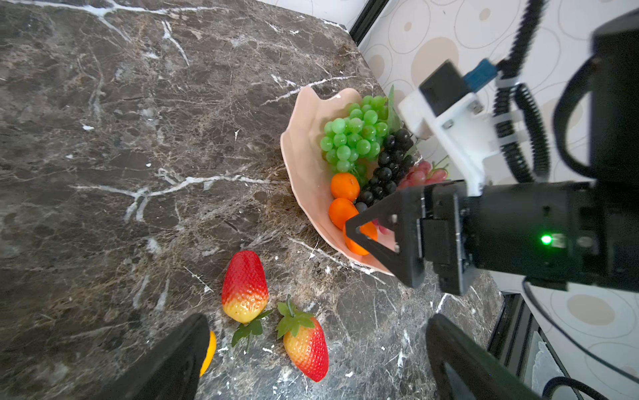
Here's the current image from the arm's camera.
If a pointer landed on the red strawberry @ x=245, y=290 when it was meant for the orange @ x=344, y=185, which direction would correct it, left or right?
right
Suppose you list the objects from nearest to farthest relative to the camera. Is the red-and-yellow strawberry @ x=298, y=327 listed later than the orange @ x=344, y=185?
no
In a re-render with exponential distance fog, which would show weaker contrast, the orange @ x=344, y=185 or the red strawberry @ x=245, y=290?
the orange
